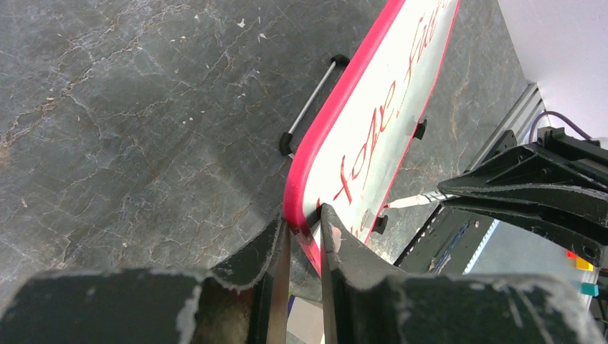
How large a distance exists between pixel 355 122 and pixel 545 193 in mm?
176

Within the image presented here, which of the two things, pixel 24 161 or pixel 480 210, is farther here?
pixel 480 210

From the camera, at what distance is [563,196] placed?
8.42 inches

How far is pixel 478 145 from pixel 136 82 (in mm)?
553

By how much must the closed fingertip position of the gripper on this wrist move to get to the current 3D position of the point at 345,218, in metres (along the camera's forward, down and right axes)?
(0.047, 0.010, 0.025)

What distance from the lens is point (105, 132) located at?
9.82 inches

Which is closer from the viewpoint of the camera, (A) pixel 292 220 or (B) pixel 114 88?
(A) pixel 292 220

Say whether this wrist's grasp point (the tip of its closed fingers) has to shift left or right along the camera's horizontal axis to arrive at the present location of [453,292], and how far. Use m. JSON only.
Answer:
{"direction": "right", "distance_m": 0.017}

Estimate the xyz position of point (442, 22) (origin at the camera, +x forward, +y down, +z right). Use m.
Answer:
(0.263, -0.128, 0.114)

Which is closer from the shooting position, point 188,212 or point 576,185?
point 576,185

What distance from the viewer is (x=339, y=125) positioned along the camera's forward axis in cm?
12.4

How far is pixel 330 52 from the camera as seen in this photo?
0.387m

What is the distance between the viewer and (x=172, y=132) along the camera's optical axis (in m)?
0.278

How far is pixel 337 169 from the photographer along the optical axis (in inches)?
5.67

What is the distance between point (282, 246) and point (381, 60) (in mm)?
97

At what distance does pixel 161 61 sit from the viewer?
0.277 m

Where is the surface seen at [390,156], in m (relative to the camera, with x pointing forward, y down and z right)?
(0.279, -0.015, 0.073)

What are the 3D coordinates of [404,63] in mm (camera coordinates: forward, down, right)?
(193, -68, 60)

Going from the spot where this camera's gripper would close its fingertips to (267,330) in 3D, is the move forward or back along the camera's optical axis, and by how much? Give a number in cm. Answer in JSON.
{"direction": "back", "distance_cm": 9.0}

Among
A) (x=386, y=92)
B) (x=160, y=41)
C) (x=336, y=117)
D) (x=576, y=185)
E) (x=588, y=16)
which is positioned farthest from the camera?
(x=588, y=16)

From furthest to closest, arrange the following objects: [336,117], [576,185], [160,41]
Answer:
[160,41] > [576,185] > [336,117]

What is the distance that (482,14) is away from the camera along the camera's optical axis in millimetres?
618

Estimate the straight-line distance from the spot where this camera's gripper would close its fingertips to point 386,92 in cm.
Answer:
8.5

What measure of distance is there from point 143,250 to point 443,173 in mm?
435

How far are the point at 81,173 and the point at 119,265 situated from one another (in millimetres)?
79

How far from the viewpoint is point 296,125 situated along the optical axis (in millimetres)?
350

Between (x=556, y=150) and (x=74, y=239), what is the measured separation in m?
0.387
